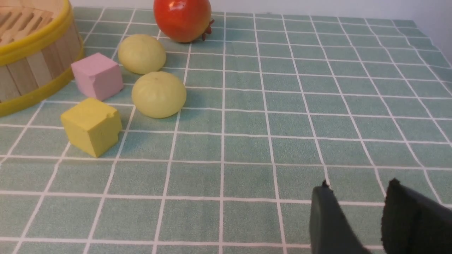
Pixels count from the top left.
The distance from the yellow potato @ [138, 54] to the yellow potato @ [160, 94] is 8.9 cm.
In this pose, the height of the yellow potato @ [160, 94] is 4.0 cm.
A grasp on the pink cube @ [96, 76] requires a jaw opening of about 5.4 cm.
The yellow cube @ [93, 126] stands 3.6 cm high.
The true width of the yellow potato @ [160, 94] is 5.6 cm.
